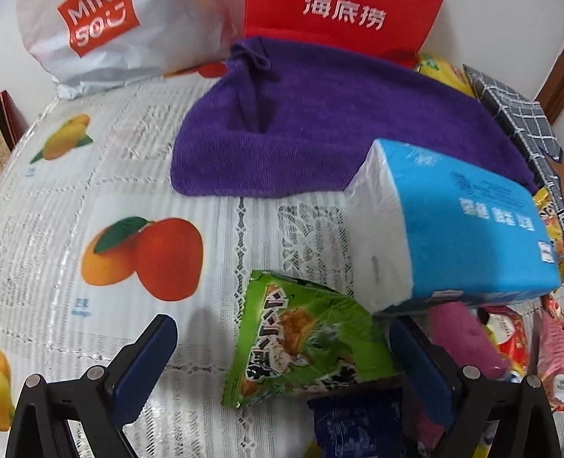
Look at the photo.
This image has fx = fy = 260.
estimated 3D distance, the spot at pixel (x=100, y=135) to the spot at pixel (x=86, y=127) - 3.4 centimeters.
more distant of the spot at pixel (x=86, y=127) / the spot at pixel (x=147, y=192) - The spot at pixel (x=86, y=127).
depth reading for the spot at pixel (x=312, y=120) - 21.5 centimeters.
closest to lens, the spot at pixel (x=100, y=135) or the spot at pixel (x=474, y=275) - The spot at pixel (x=474, y=275).
